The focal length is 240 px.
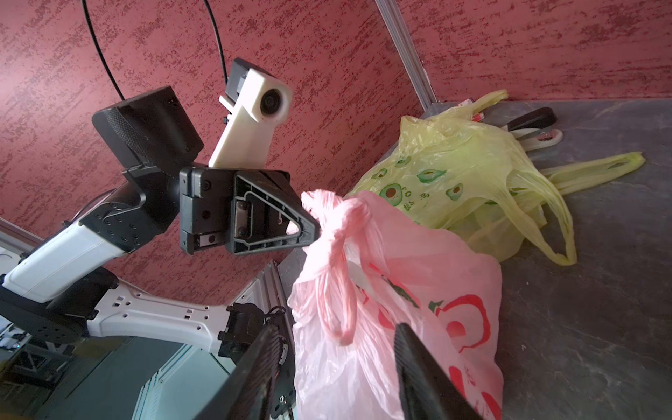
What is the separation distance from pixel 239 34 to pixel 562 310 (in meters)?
0.755

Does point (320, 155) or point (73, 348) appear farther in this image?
point (320, 155)

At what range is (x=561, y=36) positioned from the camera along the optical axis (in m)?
0.421

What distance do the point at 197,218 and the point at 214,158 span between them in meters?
0.050

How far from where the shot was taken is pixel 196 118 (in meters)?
0.579

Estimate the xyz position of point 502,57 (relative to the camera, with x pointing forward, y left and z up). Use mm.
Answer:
(530, -384, 311)

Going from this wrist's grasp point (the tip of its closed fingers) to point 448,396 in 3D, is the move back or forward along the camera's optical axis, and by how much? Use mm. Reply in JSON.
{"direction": "back", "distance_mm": 31}

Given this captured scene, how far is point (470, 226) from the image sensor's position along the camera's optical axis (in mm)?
400

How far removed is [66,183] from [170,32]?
39.2 centimetres

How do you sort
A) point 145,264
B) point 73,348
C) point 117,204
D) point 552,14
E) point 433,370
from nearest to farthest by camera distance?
point 433,370, point 117,204, point 73,348, point 552,14, point 145,264

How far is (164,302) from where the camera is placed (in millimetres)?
408

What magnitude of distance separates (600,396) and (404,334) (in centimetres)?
30.8

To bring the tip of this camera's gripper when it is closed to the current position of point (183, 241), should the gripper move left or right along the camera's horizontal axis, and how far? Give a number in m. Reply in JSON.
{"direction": "left", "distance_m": 0.115}

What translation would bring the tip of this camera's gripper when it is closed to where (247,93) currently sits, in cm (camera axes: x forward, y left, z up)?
(8.2, 6.4, 12.9)

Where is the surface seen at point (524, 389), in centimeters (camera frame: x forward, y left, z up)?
(26.6, -21.8, -19.4)

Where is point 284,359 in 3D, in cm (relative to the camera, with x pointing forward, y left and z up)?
(47.6, 9.5, -29.1)

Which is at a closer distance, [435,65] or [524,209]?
[524,209]

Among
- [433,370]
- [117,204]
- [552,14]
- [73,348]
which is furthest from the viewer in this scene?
[552,14]

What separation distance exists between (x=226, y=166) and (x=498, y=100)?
610mm

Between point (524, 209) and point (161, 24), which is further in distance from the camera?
point (161, 24)

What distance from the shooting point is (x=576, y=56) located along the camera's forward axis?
0.426 m

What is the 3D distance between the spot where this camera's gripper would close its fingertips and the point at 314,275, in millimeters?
53

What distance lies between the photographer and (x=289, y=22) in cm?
58.8

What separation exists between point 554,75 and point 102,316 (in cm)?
89.8

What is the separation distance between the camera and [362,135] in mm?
764

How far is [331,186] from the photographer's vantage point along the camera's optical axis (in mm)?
779

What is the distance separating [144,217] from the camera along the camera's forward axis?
0.237 metres
